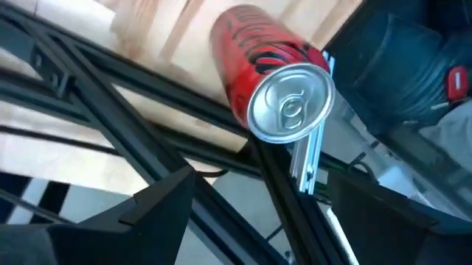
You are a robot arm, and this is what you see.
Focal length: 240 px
To guide a person at the camera from the black frame rail at (133,140) to the red soda can at (273,82), do I say go right or left?
=> right
Say someone nudges the black frame rail at (133,140) straight away from the middle of the picture. Would it slide left or right?
=> left
